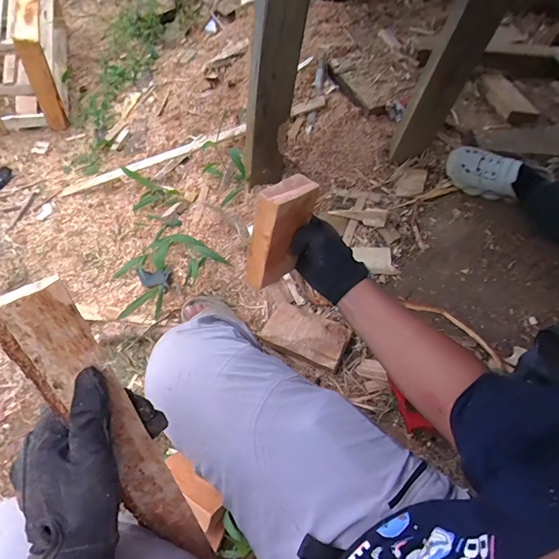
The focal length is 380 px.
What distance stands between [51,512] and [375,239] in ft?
3.135

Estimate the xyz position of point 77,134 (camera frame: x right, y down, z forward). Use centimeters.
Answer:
(-91.2, -65.6, 173.2)

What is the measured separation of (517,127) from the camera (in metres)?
1.232

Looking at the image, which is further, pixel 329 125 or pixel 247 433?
pixel 329 125

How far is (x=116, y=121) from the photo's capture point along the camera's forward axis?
1.686m

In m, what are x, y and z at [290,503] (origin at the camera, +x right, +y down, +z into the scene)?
(0.012, 0.249, 0.427)

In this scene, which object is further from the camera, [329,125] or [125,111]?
[125,111]

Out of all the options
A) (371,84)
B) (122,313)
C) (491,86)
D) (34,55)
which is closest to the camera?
(122,313)

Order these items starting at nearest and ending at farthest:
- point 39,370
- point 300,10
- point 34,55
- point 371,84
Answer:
point 39,370 → point 300,10 → point 371,84 → point 34,55

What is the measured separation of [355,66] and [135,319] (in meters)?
1.057

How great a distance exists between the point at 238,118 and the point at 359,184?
1.962ft

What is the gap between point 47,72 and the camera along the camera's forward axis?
5.199 ft

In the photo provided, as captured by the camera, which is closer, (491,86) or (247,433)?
(247,433)

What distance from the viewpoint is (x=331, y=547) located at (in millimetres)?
401

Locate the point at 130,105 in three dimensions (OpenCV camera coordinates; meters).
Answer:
(-0.676, -0.791, 1.743)

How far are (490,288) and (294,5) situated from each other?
0.772 meters

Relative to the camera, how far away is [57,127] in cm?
174.6

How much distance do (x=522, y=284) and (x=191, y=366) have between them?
856 mm

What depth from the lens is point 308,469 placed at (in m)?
0.427

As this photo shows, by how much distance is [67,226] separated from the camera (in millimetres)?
1365

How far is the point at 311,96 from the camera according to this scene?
121.2cm

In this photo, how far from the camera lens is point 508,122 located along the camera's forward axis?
122.5 centimetres

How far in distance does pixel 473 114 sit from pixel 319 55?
0.570 m
